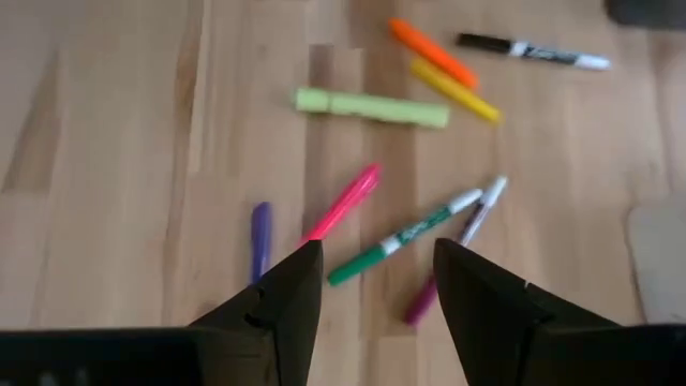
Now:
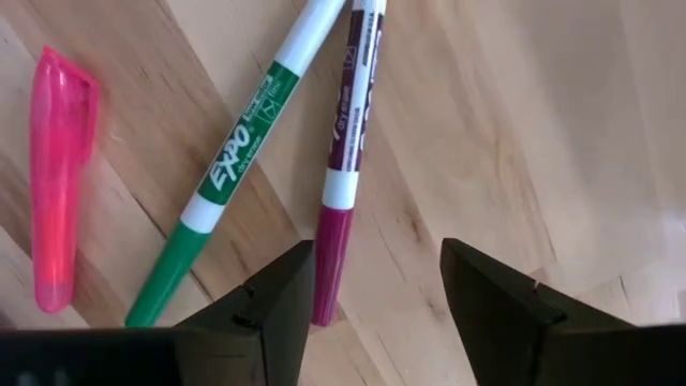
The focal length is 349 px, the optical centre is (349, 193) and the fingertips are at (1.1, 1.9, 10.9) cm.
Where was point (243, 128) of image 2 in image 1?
[424, 222]
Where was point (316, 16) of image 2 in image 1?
[468, 197]
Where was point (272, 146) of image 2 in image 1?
[433, 232]
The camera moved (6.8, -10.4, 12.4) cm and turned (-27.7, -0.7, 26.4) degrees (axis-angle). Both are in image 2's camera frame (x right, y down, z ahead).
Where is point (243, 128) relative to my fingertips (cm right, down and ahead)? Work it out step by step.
In image 1: (424, 222)
Lens distortion: small
Without the rotation = (424, 222) rotated by (27.7, 0.7, -26.4) degrees = (401, 8)
Parallax in x = 401 − 243 = 158 px
Pixels from centre = 401 − 349 = 52 px
Depth = (focal length × move right − pixels from centre × move ahead) ÷ parallax = (349 × 6.8 − 52 × 12.4) ÷ 158 = (2373.2 − 644.8) ÷ 158 = 1728.4 ÷ 158 = 10.9 cm
Right of the camera = (x − centre x) × depth ÷ focal length = (243 − 349) × 10.9 ÷ 349 = -3.3 cm
Down from the camera = (y − centre y) × depth ÷ focal length = (128 − 193) × 10.9 ÷ 349 = -2.0 cm
Offset = (right, down, depth) − fingertips = (-3.3, -2.0, 10.9) − (1.1, 1.9, 10.9) = (-4.4, -3.9, 0.0) cm
Between the fingers? no
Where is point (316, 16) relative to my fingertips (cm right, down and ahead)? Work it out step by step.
In image 1: (468, 197)
Lens distortion: small
Without the rotation = (468, 197) rotated by (27.7, 0.7, -26.4) degrees = (437, -47)
Parallax in x = 437 − 316 = 121 px
Pixels from centre = 437 − 349 = 88 px
Depth = (focal length × move right − pixels from centre × move ahead) ÷ parallax = (349 × 6.8 − 88 × 12.4) ÷ 121 = (2373.2 − 1091.2) ÷ 121 = 1282 ÷ 121 = 10.6 cm
Right of the camera = (x − centre x) × depth ÷ focal length = (316 − 349) × 10.6 ÷ 349 = -1.0 cm
Down from the camera = (y − centre y) × depth ÷ focal length = (16 − 193) × 10.6 ÷ 349 = -5.4 cm
Offset = (right, down, depth) − fingertips = (-1.0, -5.4, 10.6) − (1.1, 1.9, 10.9) = (-2.1, -7.3, -0.3) cm
Between the fingers? no
